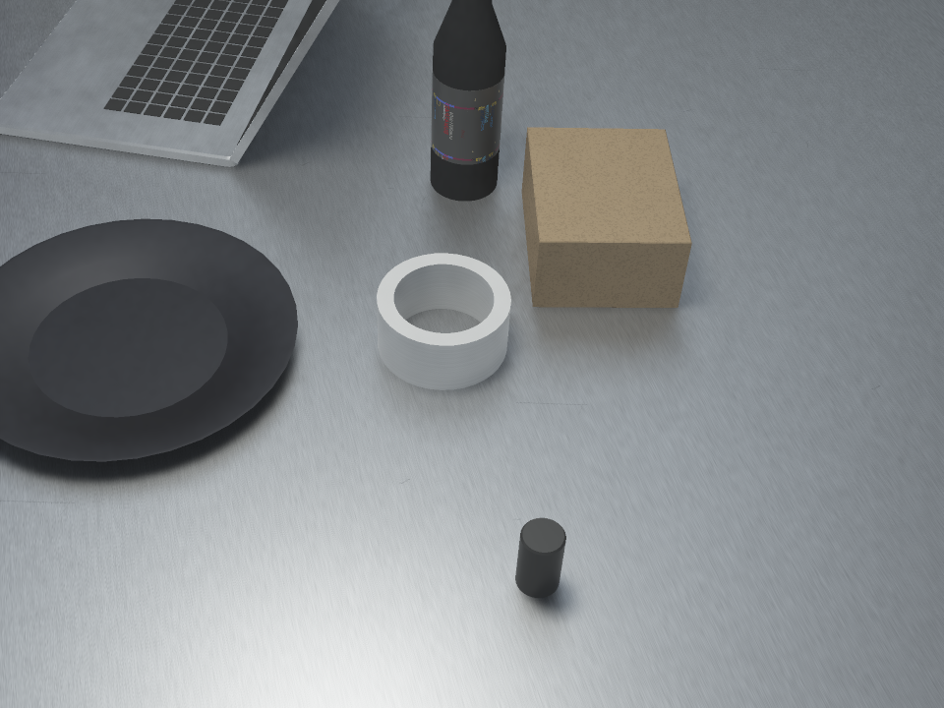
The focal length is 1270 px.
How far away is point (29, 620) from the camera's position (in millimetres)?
802

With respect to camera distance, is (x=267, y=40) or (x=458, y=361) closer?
(x=458, y=361)

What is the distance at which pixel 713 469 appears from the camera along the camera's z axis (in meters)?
0.91

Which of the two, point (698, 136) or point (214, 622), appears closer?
point (214, 622)

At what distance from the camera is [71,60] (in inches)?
47.93

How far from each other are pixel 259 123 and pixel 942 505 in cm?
63.0

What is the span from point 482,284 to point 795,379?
252 millimetres

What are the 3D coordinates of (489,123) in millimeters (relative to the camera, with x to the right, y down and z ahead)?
(14, -193, 1060)

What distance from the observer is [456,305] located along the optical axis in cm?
101.1

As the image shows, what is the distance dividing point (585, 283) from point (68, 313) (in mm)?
407

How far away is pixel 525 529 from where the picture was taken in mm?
805

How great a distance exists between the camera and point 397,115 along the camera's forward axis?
119.7 cm

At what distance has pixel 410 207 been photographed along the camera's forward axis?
1102 millimetres

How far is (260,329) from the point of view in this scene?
974 millimetres

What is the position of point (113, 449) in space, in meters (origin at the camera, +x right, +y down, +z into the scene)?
(-0.249, 0.067, 0.879)

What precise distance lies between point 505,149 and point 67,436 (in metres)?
0.49

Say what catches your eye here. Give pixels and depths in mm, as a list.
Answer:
- box (603, 218): 993 mm
- plate (137, 338): 973 mm
